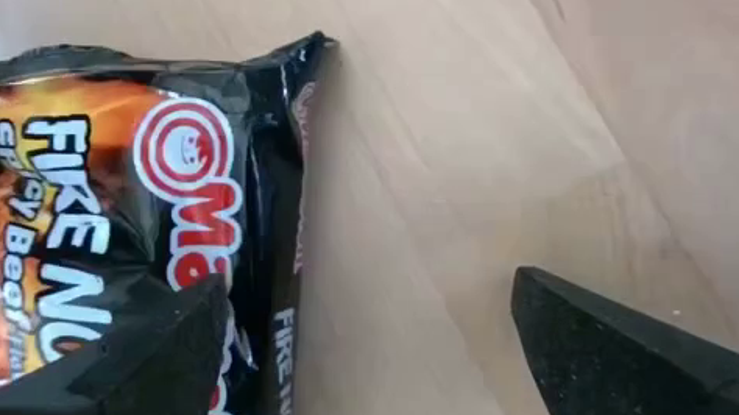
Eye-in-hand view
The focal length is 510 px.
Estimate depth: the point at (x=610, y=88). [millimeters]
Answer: 107mm
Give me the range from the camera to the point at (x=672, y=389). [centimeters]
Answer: 7.0cm
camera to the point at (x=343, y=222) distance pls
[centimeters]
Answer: 12.3cm
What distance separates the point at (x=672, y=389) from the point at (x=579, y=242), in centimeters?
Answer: 4.2cm
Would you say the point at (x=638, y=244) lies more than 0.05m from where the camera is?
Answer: yes
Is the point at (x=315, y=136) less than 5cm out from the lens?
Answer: no
